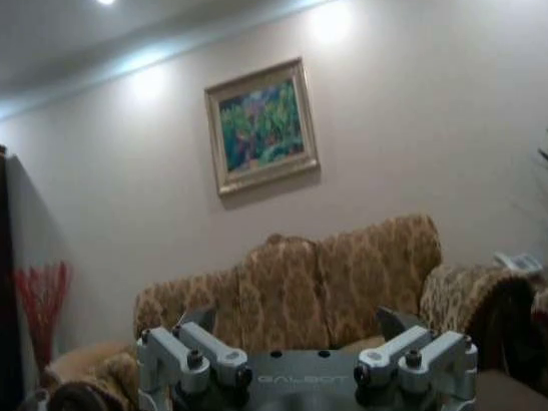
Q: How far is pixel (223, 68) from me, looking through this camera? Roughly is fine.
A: 103 in.
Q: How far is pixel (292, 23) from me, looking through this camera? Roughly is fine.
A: 101 in.
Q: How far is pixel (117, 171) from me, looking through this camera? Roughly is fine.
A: 104 in.
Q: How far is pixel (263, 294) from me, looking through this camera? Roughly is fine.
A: 82 in.
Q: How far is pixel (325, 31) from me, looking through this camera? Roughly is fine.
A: 99 in.
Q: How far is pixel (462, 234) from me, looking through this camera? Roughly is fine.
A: 89 in.
